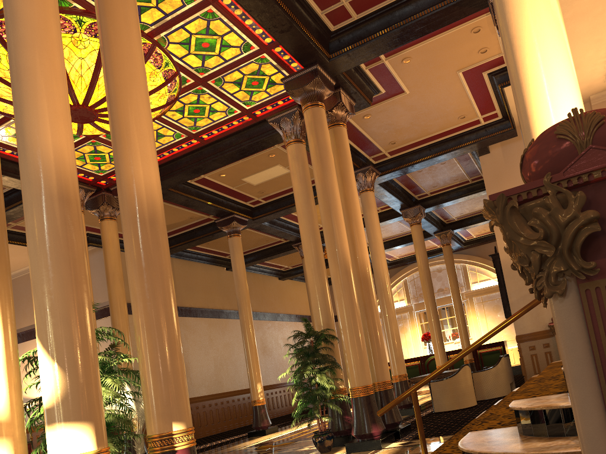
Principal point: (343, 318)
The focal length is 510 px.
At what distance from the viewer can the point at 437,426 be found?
8.70 meters

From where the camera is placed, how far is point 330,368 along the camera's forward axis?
805cm

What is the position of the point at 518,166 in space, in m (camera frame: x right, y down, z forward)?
(4.19, -3.69, 12.45)

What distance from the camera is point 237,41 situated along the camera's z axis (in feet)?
24.6

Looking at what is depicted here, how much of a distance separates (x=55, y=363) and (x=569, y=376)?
316cm

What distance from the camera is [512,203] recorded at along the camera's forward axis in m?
1.13

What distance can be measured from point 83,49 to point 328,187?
3.69 m

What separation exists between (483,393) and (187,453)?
8.89m

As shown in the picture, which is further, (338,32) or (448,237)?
(448,237)

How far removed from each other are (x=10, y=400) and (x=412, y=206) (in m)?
13.8

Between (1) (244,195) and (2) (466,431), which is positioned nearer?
(2) (466,431)

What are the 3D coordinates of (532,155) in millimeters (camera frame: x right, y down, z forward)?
(457, -398, 1256)

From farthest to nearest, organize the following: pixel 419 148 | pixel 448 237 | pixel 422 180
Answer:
pixel 448 237
pixel 422 180
pixel 419 148

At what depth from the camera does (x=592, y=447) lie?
1.12 m

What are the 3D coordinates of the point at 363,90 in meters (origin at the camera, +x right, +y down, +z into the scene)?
(0.30, -4.04, 9.10)

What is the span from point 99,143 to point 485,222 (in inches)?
553

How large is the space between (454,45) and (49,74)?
6.96 meters

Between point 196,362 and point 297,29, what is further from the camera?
point 196,362

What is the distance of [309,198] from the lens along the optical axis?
29.7 ft

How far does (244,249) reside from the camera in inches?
723

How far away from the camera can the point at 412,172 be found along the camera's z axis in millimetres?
13064

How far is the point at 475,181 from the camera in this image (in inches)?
610

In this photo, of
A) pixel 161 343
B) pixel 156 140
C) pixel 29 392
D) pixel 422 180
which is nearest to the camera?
pixel 161 343
